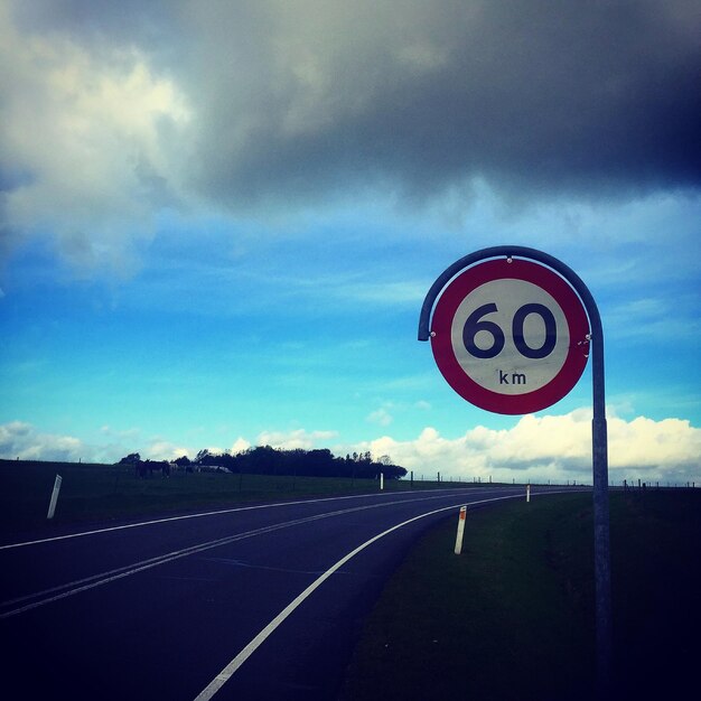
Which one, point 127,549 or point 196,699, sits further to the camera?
point 127,549

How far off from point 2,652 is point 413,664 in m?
4.38

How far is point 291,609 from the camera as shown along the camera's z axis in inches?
333

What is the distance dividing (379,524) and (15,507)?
42.9 ft

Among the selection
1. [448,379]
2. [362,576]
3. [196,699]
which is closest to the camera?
[448,379]

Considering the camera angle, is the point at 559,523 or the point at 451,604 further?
the point at 559,523

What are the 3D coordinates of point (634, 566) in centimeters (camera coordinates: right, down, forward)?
(683, 519, 1377)

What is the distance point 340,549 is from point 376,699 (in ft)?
30.4

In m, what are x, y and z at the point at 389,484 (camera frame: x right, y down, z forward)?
(3.85, 13.32, 56.97)

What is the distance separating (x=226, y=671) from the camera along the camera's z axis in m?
5.86

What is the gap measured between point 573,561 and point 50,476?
4858 centimetres

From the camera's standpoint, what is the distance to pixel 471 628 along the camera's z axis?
8008 millimetres

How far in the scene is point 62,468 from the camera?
7338 cm

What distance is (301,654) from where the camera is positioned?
6.55 metres

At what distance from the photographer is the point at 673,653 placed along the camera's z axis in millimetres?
8305

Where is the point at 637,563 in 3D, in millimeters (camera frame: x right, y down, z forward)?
(6965, 5173, 13875)

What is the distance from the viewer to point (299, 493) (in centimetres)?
3603

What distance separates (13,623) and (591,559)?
43.7 feet

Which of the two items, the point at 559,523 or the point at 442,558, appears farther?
the point at 559,523

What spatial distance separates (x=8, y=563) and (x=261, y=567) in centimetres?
456

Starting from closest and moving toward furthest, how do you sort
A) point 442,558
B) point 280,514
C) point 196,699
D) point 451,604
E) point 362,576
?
point 196,699 < point 451,604 < point 362,576 < point 442,558 < point 280,514

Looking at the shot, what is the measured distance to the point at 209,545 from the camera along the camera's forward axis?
1377 cm

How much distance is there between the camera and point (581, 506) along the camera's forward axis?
29.0 metres
